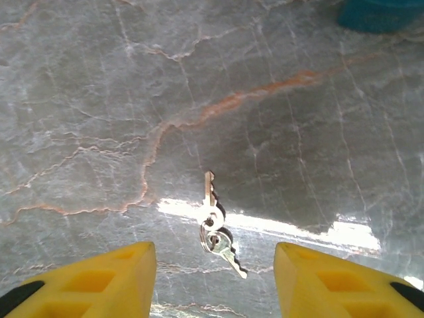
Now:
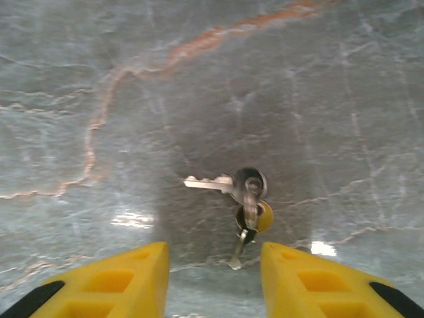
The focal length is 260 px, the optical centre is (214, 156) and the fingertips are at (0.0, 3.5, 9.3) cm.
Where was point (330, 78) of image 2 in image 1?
[328, 132]
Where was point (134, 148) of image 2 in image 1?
[177, 180]
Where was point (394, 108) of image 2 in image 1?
[384, 156]
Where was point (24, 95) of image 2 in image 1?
[99, 140]
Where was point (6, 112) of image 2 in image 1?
[87, 152]
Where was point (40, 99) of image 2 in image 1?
[109, 143]
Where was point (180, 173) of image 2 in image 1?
[211, 200]
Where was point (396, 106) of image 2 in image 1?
[386, 155]
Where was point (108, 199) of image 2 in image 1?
[158, 217]
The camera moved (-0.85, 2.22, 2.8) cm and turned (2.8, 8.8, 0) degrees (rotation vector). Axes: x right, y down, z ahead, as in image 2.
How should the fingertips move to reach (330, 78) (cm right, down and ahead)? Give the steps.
Same point in image 1: (328, 132)
Lens distortion: small
With the camera's turn undone = (328, 132) rotated by (-2.8, -8.8, 0) degrees = (283, 146)
Shift in y = 146 − 78 = 68 px
Pixels from centre = 146 − 156 = -10 px
Depth = (focal length × move down − pixels from centre × move ahead) / shift = (260 × 2.22 − (-10) × 2.8) / 68 = (577.2 − (-28)) / 68 = 605.2 / 68 = 8.9 cm
Right of the camera = (x − centre x) × depth / focal length = (330 − 214) × 8.9 / 260 = 4.0 cm
Down from the camera = (y − centre y) × depth / focal length = (78 − 156) × 8.9 / 260 = -2.7 cm
Offset = (right, down, depth) − fingertips = (4.0, -2.7, 8.9) − (0.0, 3.5, 9.3) = (4.0, -6.2, -0.4) cm
Would closing now pinch that exact spot? no
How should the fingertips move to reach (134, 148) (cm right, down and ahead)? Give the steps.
Same point in image 1: (177, 180)
Lens distortion: small
With the camera's turn undone = (177, 180) rotated by (-2.8, -8.8, 0) degrees = (135, 194)
Shift in y = 194 − 148 = 46 px
Pixels from centre = 194 − 156 = 38 px
Depth = (focal length × move down − pixels from centre × move ahead) / shift = (260 × 2.22 − 38 × 2.8) / 46 = (577.2 − 106.4) / 46 = 470.8 / 46 = 10.2 cm
Right of the camera = (x − centre x) × depth / focal length = (134 − 214) × 10.2 / 260 = -3.1 cm
Down from the camera = (y − centre y) × depth / focal length = (148 − 156) × 10.2 / 260 = -0.3 cm
Offset = (right, down, depth) − fingertips = (-3.1, -0.3, 10.2) − (0.0, 3.5, 9.3) = (-3.1, -3.8, 0.9) cm
Would closing now pinch that exact spot? no
